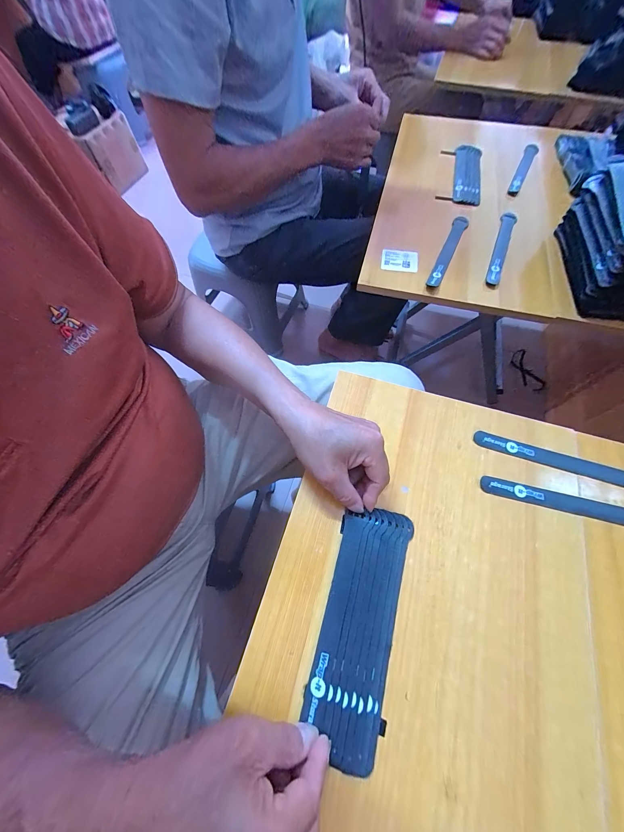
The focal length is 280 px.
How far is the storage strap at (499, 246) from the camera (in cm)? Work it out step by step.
Edge pixels: (510, 212), (489, 287)
Real span ≈ 13.6 cm
Apparent span = sqrt((510 - 489)^2 + (287 - 212)^2) = 78 px
Distance from the camera = focal length * real span / apparent span = 280 * 13.6 / 78 = 48.8 cm
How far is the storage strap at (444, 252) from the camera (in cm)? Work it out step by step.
Edge pixels: (463, 216), (429, 288)
Real span ≈ 13.8 cm
Apparent span = sqrt((463 - 429)^2 + (288 - 216)^2) = 80 px
Distance from the camera = focal length * real span / apparent span = 280 * 13.8 / 80 = 48.3 cm
